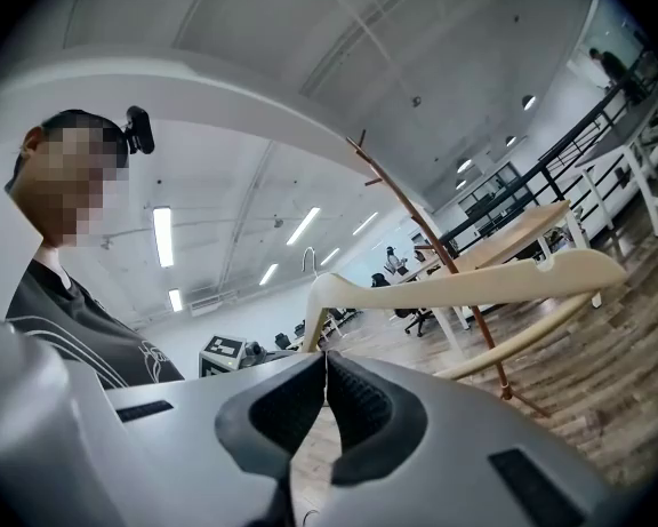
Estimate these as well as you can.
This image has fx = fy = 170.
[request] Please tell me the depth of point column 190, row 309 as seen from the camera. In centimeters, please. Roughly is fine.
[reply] 406
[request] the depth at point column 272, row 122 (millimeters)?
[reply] 833
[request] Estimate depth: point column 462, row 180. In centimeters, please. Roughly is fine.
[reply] 513
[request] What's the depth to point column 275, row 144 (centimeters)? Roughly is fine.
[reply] 210
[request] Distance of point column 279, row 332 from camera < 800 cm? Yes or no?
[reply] Yes
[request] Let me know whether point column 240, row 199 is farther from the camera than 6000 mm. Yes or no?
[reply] No
